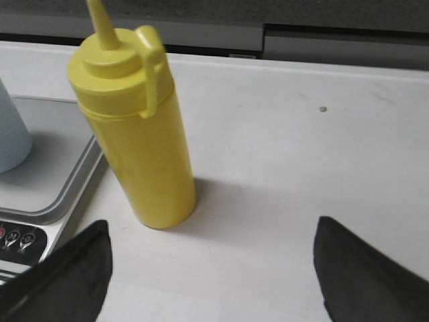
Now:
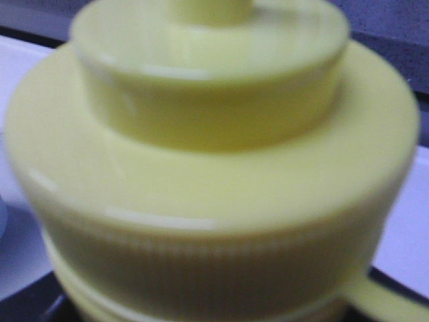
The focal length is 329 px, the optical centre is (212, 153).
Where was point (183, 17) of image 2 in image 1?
out of view
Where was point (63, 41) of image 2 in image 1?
[28, 33]
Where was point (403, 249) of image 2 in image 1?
[277, 125]
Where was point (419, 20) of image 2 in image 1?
out of view
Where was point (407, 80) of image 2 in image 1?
[272, 20]
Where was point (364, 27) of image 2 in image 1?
out of view
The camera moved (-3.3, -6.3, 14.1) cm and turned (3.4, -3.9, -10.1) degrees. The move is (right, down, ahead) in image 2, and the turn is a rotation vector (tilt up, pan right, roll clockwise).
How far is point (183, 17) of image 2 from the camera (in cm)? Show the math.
Match in image 1: out of view, so can't triangulate
Estimated depth ≈ 4.9 cm
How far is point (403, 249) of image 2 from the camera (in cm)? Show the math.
Match in image 1: (277, 125)
Lens distortion: small
With the camera's turn undone = (277, 125) rotated by (-3.4, 3.9, 10.1) degrees = (303, 158)
Disparity in x = 303 - 403 = -100 px
Pixels from centre = 303 - 212 = 91 px
Depth = (focal length * move right - pixels from centre * move ahead) / disparity = (329 * (-3.3) - 91 * 14.1) / (-100) = (-1085.7 - 1283.1) / (-100) = -2368.8 / (-100) = 23.7 cm
